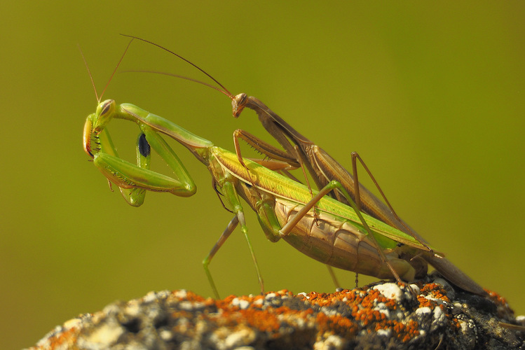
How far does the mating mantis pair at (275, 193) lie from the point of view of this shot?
4.6 in
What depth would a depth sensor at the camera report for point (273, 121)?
4.5 in
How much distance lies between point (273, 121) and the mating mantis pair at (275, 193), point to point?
0.6 in
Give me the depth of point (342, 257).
4.4 in
